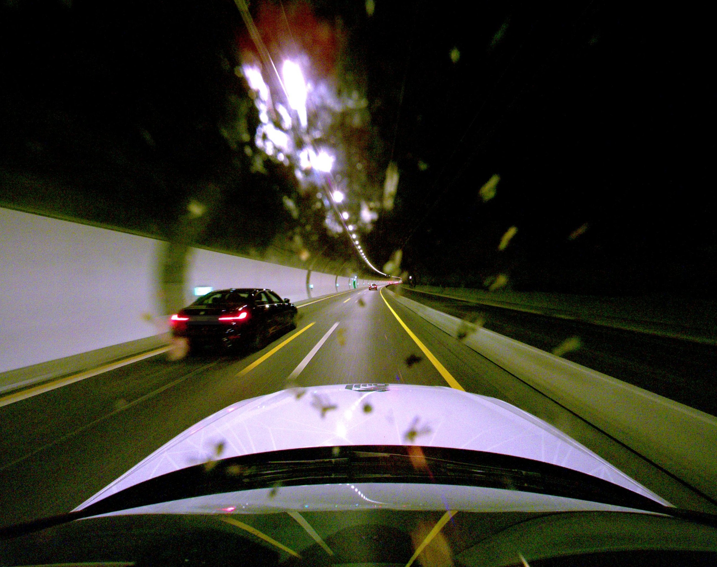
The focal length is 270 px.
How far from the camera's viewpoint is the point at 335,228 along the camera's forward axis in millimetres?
25600

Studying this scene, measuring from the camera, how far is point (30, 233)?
17.9 ft

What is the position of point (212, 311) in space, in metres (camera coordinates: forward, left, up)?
(4.78, 2.70, -0.51)

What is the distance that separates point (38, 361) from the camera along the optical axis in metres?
5.44

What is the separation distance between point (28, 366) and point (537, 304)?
19.3 metres

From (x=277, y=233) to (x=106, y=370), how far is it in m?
12.5

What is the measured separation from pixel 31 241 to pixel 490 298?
23453 millimetres

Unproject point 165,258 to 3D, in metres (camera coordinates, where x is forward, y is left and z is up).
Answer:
(9.14, 6.77, 0.77)

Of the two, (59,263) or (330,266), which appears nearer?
(59,263)

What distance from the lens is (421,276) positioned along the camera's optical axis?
55768 millimetres

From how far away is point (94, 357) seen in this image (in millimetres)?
5776

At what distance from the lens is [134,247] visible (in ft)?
25.6

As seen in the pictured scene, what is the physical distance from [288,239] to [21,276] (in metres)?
13.8

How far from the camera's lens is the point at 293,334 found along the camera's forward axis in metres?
8.11

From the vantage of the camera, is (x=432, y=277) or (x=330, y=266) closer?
(x=330, y=266)

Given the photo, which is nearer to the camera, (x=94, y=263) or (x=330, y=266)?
(x=94, y=263)

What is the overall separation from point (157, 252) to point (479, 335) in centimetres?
984

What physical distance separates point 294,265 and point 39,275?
1790 centimetres

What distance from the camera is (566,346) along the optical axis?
20.6 ft

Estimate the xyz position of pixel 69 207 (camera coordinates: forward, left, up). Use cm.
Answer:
(593, 652, 162)

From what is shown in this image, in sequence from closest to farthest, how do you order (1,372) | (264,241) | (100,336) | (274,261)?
1. (1,372)
2. (100,336)
3. (264,241)
4. (274,261)

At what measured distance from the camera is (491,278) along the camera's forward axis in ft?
72.1

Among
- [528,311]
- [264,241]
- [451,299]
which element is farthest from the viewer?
[451,299]
